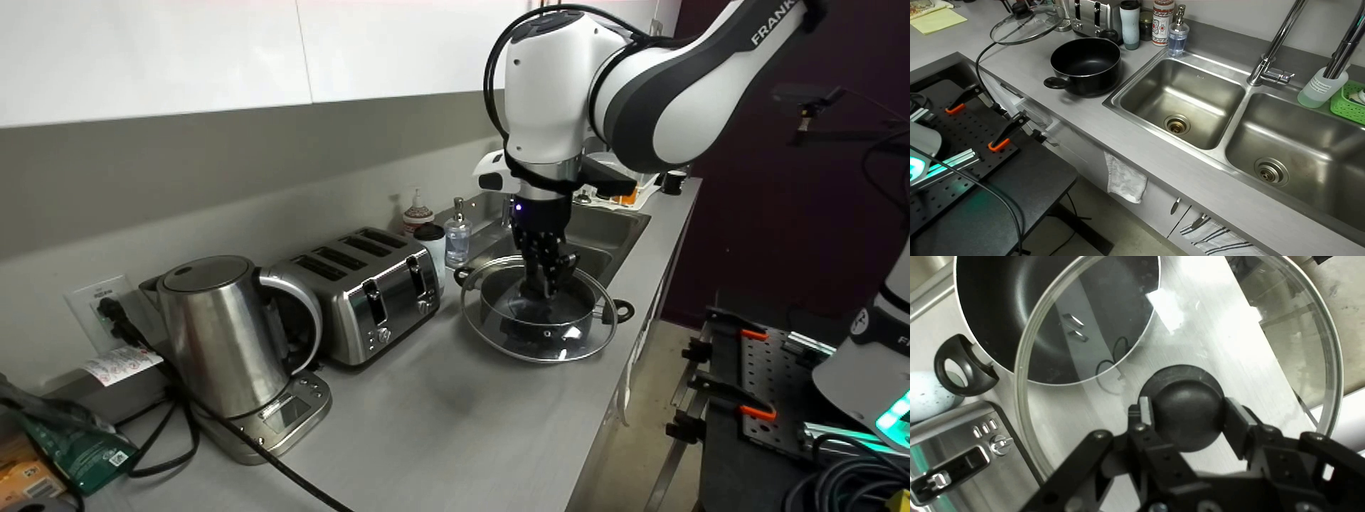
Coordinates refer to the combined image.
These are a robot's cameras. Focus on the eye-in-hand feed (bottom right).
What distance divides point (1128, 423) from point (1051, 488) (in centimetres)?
5.6

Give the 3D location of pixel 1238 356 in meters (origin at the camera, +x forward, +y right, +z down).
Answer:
(0.379, 0.146, -0.042)

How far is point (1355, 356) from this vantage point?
1.220m

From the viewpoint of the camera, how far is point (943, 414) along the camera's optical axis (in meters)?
0.387

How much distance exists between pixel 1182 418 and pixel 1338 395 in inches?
4.96

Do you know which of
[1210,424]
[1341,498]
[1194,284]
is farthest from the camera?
[1194,284]

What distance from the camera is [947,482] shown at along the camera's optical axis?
13.59 inches

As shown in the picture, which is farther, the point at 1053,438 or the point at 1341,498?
the point at 1053,438

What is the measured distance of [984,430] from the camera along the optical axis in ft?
1.367

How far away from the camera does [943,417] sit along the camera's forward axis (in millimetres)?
382

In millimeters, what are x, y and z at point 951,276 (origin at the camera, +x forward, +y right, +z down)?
(430, -307, -179)

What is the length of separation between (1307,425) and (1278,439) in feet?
1.049

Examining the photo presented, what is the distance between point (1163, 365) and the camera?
398 mm

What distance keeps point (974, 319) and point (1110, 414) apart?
229mm

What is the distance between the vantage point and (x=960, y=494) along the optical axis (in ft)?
1.282

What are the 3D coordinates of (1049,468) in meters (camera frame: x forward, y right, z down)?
(0.217, -0.074, 0.070)

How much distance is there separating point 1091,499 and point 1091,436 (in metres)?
0.029

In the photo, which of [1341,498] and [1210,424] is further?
[1210,424]

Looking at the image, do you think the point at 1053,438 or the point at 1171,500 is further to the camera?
the point at 1053,438

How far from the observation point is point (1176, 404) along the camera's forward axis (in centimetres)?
15.5

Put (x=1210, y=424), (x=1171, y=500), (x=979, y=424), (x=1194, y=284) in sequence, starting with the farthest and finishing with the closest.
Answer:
(x=979, y=424)
(x=1194, y=284)
(x=1210, y=424)
(x=1171, y=500)

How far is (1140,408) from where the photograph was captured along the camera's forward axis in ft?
0.499

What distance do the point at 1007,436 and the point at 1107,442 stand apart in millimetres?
392
